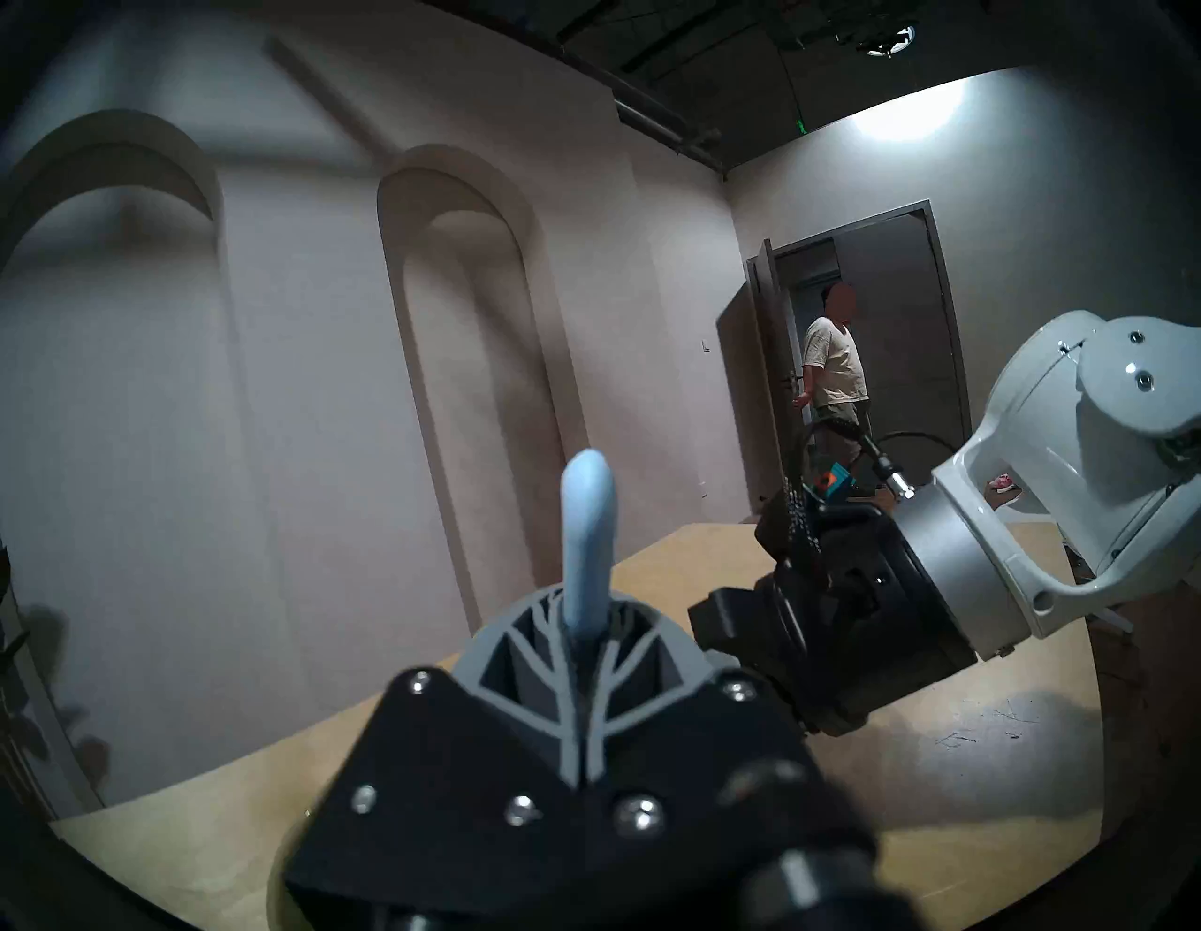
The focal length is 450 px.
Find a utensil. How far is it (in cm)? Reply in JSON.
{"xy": [589, 534], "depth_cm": 8.7}
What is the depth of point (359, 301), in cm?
140.3
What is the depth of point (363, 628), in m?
1.33
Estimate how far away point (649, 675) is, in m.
0.09
